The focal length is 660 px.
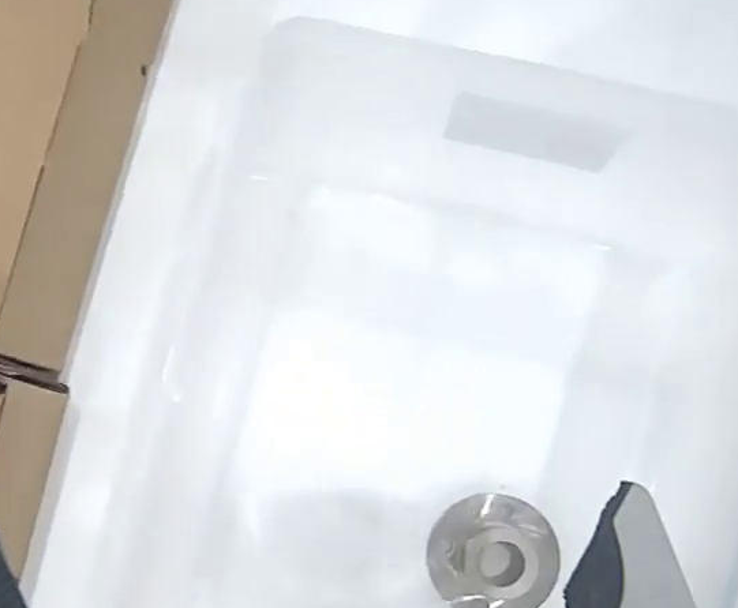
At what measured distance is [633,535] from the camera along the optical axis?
10.6cm

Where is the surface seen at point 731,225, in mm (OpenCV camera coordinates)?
(163, -34, 328)

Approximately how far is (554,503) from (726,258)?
136 mm

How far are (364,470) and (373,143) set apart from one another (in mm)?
154

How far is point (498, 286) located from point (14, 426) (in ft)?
0.722

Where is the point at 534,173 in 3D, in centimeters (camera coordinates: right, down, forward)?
(7.5, -5.8, 33.3)

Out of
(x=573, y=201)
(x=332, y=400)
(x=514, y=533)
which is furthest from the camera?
(x=573, y=201)

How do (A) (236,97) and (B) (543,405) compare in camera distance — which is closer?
(B) (543,405)

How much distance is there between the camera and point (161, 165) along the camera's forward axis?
12.88 inches

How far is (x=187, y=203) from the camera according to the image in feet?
1.060

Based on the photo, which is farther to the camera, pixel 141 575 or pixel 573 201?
pixel 573 201

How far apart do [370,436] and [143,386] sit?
0.110 m

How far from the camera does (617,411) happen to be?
302 millimetres

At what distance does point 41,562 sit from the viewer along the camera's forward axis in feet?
0.901

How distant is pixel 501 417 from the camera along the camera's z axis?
0.982 ft

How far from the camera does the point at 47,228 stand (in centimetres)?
26.2

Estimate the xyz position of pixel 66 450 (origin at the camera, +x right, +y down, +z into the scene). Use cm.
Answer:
(-14.4, 6.7, 29.0)

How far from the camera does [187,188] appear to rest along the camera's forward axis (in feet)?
1.066

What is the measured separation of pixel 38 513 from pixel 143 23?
0.233 meters

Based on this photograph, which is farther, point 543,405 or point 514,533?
point 543,405

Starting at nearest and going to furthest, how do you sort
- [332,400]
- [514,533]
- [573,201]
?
1. [514,533]
2. [332,400]
3. [573,201]

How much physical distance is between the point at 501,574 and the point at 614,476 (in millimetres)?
72

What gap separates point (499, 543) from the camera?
264 mm
